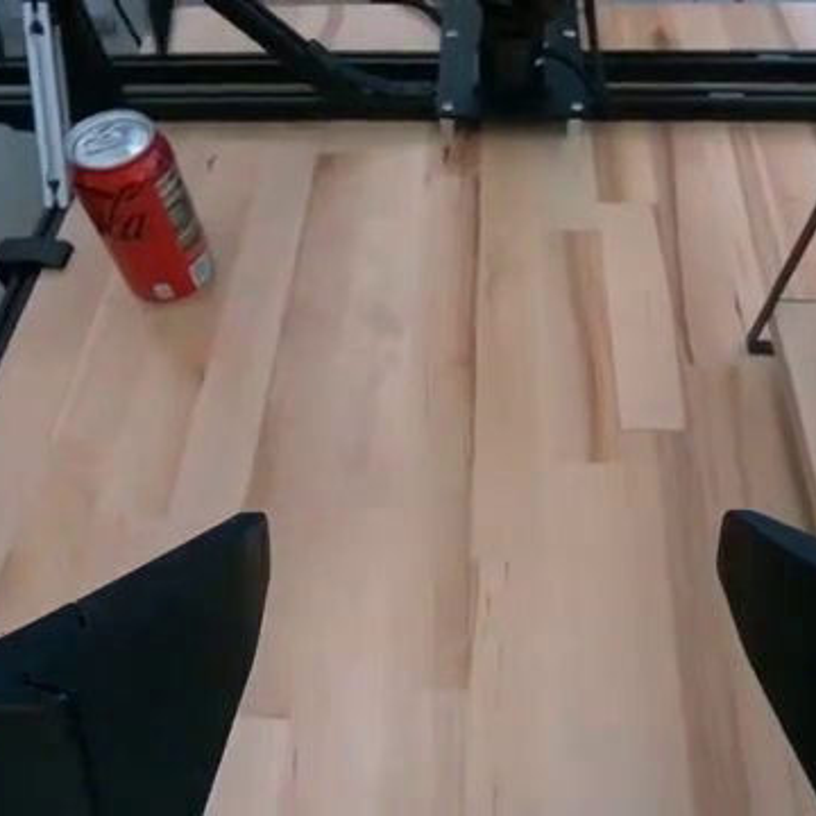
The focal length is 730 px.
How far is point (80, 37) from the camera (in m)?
0.600
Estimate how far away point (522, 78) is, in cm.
61.2
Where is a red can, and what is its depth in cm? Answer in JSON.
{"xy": [130, 184], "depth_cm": 44.8}
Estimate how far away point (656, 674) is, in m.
0.386
